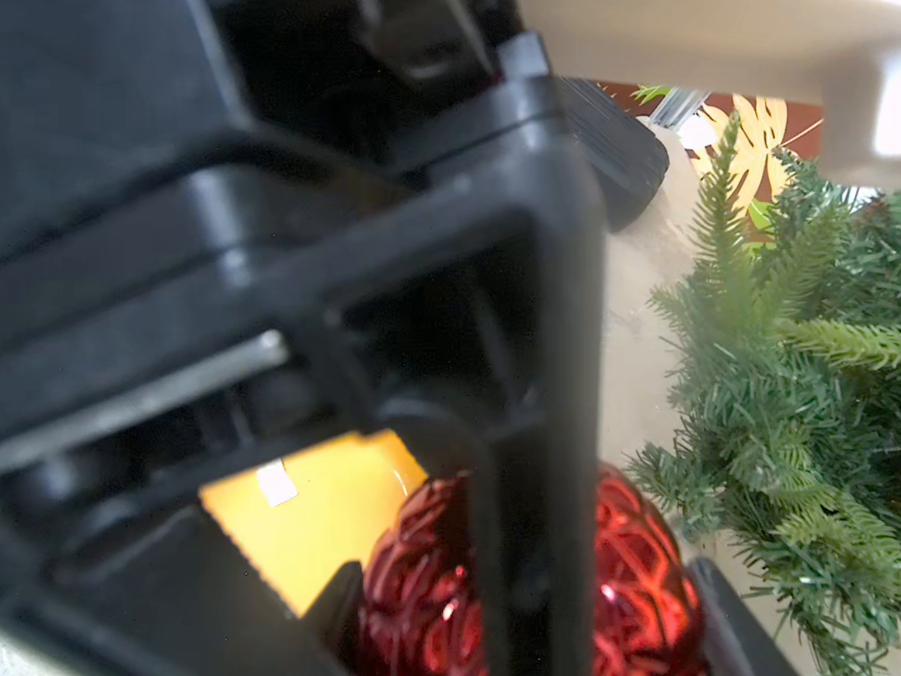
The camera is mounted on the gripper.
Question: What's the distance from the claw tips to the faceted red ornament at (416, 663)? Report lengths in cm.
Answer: Roughly 2.6 cm.

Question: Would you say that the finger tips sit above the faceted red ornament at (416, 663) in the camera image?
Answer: Yes.

